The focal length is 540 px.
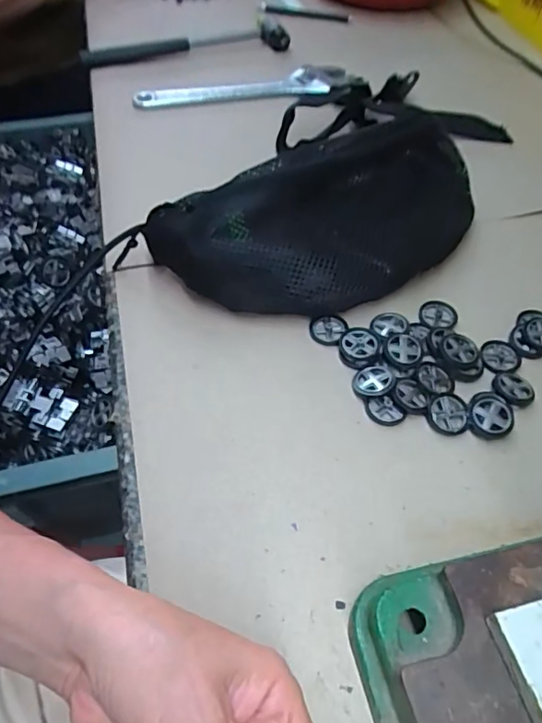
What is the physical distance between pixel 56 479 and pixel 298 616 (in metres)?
0.208

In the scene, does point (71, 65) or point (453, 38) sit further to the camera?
point (453, 38)

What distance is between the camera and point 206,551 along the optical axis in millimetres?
292

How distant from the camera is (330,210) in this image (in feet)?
1.279

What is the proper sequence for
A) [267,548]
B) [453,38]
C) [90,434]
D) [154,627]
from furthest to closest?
[453,38] → [90,434] → [267,548] → [154,627]

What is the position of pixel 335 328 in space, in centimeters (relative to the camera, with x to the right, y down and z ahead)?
(4.6, -2.3, 38.6)

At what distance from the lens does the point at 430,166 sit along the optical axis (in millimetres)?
452

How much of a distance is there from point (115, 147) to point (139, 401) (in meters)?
0.442

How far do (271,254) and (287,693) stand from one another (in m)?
0.256

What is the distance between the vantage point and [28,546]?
25.3 cm

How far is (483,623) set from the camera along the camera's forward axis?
0.234m

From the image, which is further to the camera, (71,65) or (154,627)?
(71,65)

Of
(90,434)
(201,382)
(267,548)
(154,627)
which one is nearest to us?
(154,627)

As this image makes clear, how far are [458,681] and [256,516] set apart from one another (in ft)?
0.416

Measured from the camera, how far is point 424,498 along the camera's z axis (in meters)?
0.313

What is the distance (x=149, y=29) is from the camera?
0.834 m

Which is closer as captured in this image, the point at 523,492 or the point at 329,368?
the point at 523,492

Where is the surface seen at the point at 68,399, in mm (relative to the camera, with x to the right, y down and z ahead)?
(-161, 30, 431)

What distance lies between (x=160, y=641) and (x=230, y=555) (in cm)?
8.9

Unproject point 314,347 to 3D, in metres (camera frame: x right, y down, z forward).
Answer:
(0.031, -0.010, 0.380)

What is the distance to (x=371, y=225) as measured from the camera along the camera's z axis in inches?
15.78

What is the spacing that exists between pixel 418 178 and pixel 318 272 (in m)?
0.139

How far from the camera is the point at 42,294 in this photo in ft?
1.550
